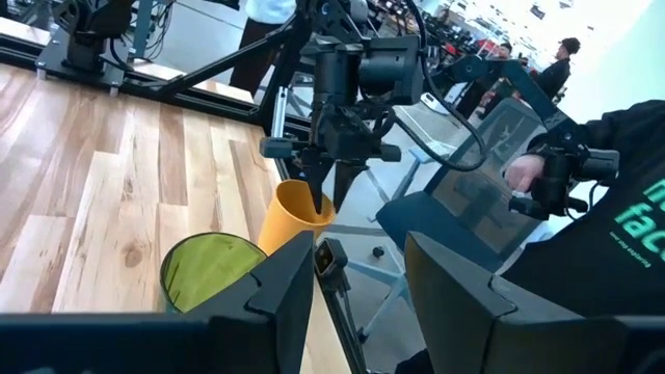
(1) How far does pixel (387, 316) lie from the point of view of this shot?
Solution: 1.758 m.
(2) How far does pixel (27, 306) lie from the point of view of this shot?
Solution: 0.315 m.
(3) How far does pixel (122, 234) lie from the point of view of this shot?
Solution: 0.421 m.
(4) How far does pixel (235, 228) lie from the point of view of this shot?
Solution: 0.518 m.
(5) How far does pixel (448, 292) lie from the point of view of this shot?
Solution: 0.077 m.
